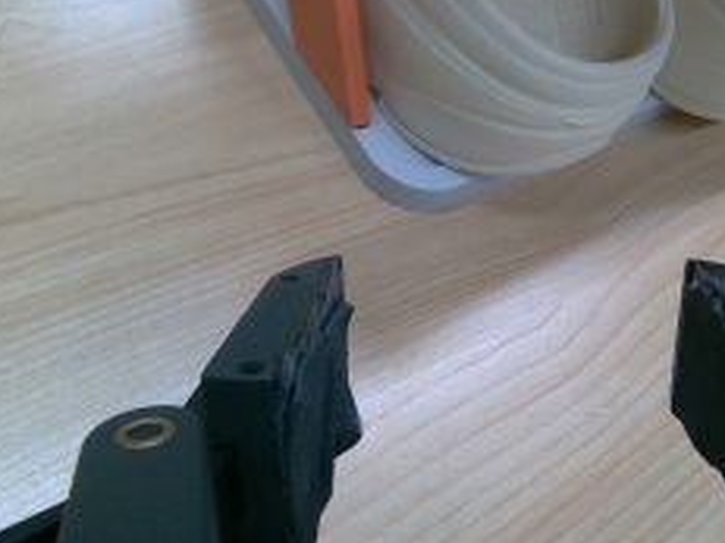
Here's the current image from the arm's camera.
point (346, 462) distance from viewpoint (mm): 180
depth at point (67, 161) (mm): 206
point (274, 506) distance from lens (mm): 76
